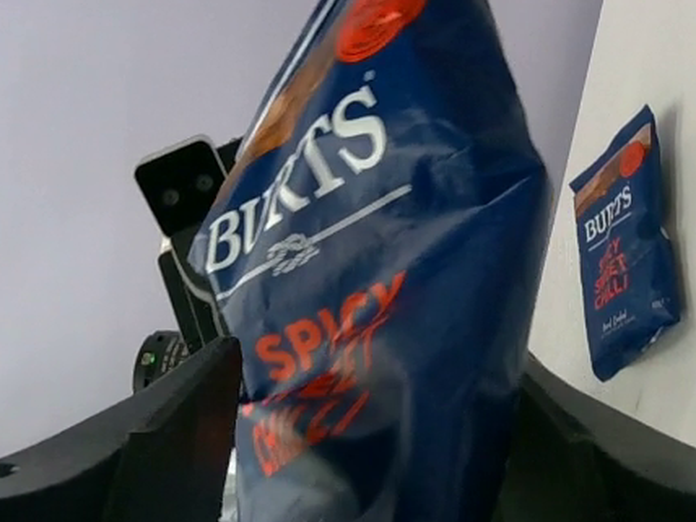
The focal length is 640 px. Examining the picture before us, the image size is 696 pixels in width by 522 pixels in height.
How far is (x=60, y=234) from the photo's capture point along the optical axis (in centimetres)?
79.5

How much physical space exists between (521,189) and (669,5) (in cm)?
55.3

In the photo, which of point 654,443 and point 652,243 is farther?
point 652,243

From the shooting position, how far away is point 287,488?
133mm

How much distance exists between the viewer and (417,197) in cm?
11.6

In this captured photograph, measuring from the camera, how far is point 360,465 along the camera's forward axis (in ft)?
0.386

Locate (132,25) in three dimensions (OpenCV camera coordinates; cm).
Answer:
(-25.2, -27.6, 75.2)

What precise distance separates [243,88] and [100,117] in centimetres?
17.6

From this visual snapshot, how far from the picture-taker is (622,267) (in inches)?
19.46

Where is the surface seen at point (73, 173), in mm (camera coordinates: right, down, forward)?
(-333, -106, 782)

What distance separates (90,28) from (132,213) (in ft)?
0.724

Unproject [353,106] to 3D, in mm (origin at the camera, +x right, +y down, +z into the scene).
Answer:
(1, -31, 127)

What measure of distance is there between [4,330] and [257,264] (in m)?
0.791

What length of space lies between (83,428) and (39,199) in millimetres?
779

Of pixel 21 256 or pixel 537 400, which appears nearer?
pixel 537 400

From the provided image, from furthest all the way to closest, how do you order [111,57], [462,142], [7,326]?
1. [7,326]
2. [111,57]
3. [462,142]

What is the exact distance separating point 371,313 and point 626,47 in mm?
615

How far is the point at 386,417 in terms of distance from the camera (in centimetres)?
11.4

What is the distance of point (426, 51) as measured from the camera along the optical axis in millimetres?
115

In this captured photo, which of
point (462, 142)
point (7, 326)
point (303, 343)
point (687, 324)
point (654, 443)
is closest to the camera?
point (654, 443)

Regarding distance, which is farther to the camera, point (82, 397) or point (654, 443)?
point (82, 397)

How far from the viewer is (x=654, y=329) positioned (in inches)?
17.84

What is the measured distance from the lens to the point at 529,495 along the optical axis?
10.1cm
